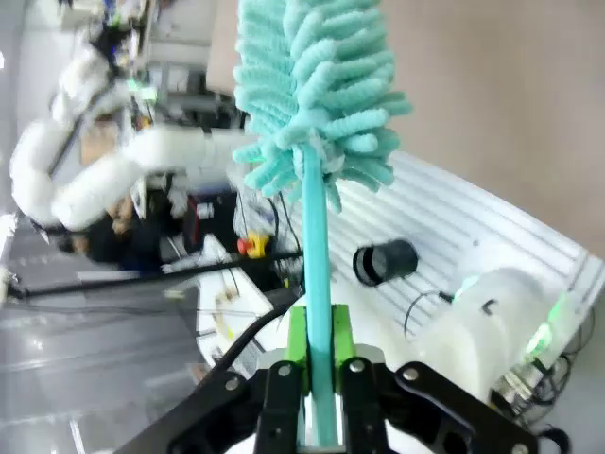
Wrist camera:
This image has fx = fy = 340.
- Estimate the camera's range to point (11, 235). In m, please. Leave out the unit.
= 3.516
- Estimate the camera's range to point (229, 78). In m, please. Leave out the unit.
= 0.859
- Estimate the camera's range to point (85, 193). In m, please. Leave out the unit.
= 0.691
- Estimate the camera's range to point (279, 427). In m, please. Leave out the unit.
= 0.080
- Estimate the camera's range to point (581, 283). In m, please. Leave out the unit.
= 0.376
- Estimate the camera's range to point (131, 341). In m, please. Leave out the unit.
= 2.790
